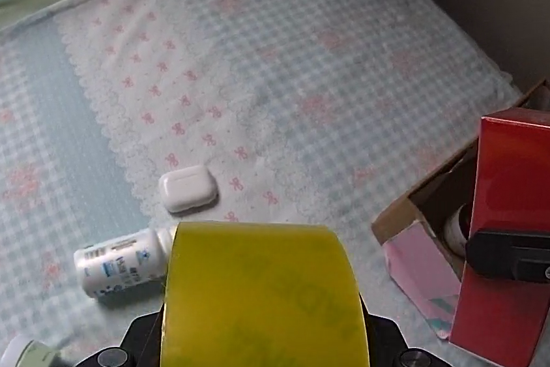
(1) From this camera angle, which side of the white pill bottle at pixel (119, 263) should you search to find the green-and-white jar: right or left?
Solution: left
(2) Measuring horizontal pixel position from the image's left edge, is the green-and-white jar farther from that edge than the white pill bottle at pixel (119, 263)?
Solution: no
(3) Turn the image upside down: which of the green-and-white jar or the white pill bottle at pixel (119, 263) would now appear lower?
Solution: the white pill bottle
